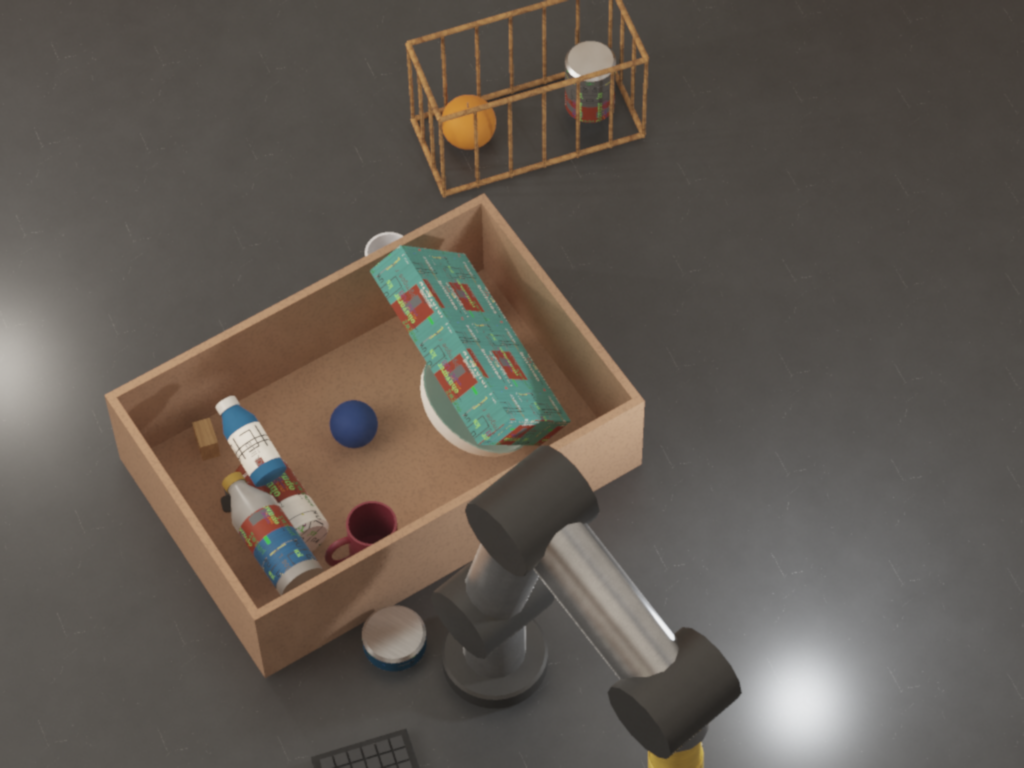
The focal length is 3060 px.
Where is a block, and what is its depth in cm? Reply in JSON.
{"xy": [206, 439], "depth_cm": 419.8}
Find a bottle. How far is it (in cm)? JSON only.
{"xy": [270, 535], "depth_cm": 401.6}
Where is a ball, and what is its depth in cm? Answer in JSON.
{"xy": [353, 424], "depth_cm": 418.0}
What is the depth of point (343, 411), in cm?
418.8
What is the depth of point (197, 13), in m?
4.631
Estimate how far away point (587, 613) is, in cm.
356.1
